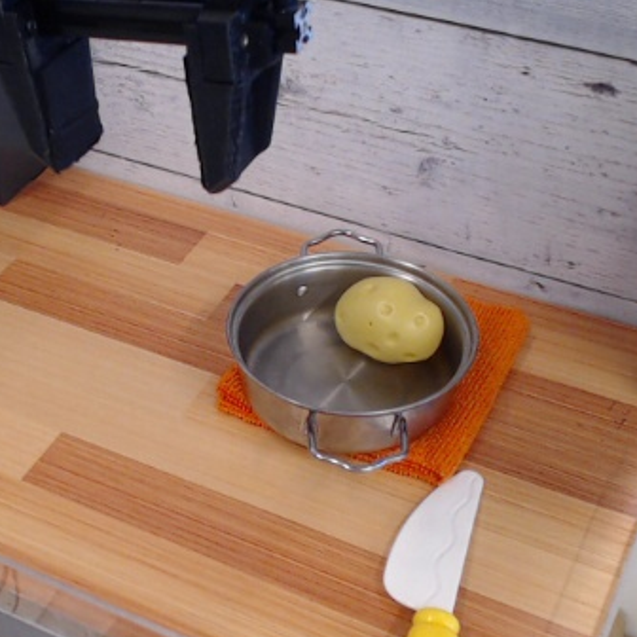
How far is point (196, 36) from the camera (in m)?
0.282
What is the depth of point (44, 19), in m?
0.311
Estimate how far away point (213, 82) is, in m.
0.288
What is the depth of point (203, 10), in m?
0.279
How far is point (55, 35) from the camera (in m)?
0.313
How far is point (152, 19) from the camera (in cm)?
29.6
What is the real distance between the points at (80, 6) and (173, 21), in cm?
2.8
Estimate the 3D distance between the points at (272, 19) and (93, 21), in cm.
5.2
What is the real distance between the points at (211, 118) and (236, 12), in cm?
2.9
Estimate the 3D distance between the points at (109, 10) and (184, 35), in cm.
2.9
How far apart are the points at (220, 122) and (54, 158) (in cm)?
6.0
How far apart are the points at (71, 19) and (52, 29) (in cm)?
0.8
